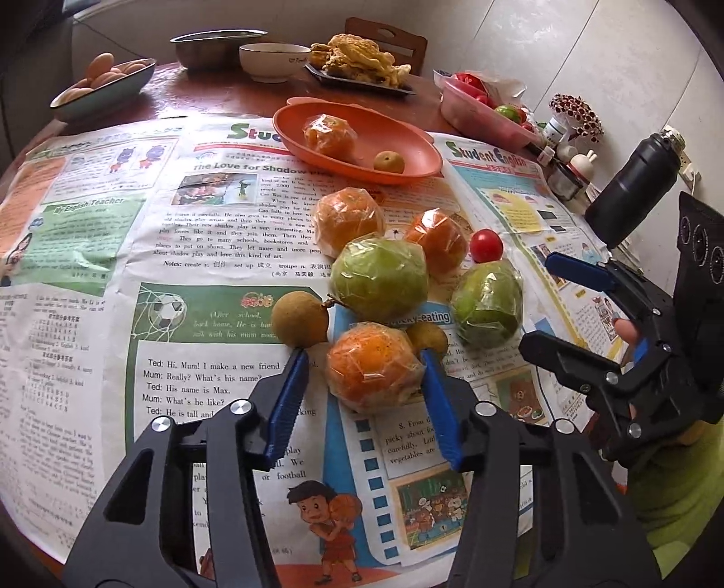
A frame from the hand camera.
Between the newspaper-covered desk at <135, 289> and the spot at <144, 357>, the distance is 1.6 inches.
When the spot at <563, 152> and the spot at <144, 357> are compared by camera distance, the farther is the spot at <563, 152>.
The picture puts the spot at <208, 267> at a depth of 5.4 inches.
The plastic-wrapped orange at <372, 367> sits 4.0 inches from the camera.
